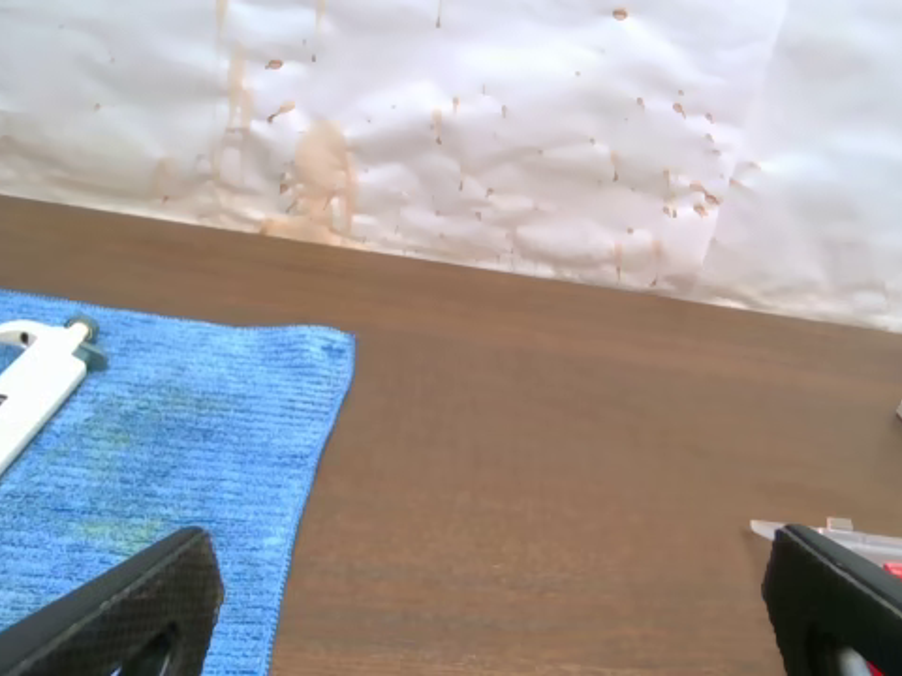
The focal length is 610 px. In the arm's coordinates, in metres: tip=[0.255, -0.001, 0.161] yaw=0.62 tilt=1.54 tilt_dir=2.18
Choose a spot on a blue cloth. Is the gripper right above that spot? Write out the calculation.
Blue cloth: at (179, 444)
Where the gripper would land: below the picture
Error right in the picture ~ -0.147 m
Error up in the picture ~ 0.185 m
Picture right, in the arm's axes = (cos(yaw), sin(yaw)) = (cos(0.62), sin(0.62)) = (0.814, 0.581)
Picture up, in the arm's axes = (-sin(yaw), cos(yaw)) = (-0.581, 0.814)
Move = error right * picture right + error up * picture up = -0.147 * (0.814, 0.581) + 0.185 * (-0.581, 0.814) = (-0.227, 0.065) m
Target = tip + move = (0.255, -0.001) + (-0.227, 0.065) = (0.028, 0.064) m
Length of the move = sqrt((-0.227)**2 + 0.065**2) = 0.236 m
Lined up (within 0.02 m)? 0.236 >= 0.02, so no
